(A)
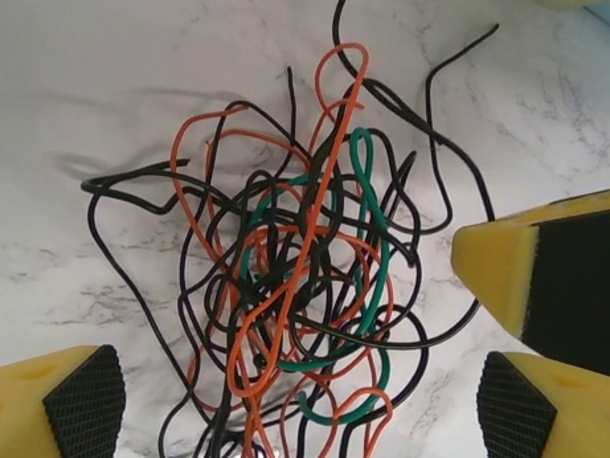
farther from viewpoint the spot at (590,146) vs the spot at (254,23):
The spot at (590,146)
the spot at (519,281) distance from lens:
150mm
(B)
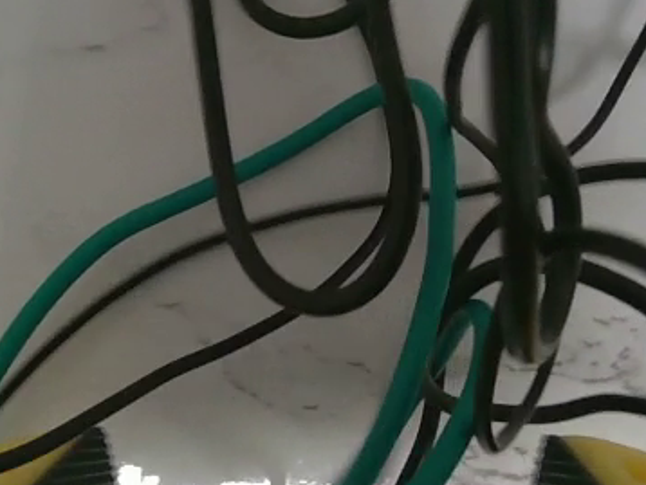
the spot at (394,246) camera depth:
104mm
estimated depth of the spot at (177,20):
97mm
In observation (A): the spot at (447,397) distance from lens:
285mm
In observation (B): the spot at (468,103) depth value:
105mm
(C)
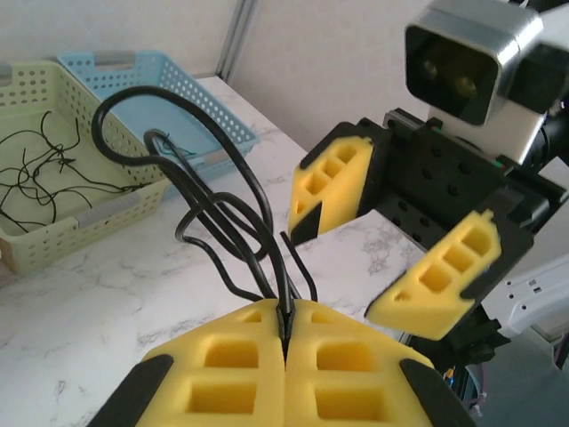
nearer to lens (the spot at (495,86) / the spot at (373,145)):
The spot at (495,86)
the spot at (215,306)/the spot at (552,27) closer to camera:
The spot at (552,27)
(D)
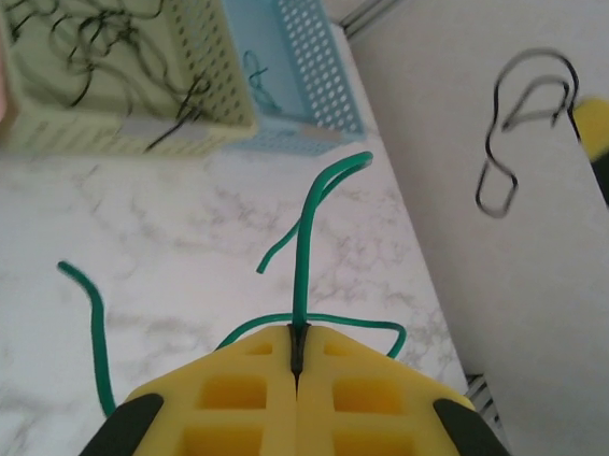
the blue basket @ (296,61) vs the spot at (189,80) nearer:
The spot at (189,80)
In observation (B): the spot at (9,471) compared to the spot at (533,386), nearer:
The spot at (9,471)
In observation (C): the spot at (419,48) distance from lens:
142mm
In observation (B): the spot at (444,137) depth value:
99mm
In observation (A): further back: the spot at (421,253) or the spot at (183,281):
The spot at (421,253)
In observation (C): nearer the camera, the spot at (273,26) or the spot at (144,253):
The spot at (144,253)
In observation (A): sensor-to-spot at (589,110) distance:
373mm
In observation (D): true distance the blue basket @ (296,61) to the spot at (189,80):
220mm
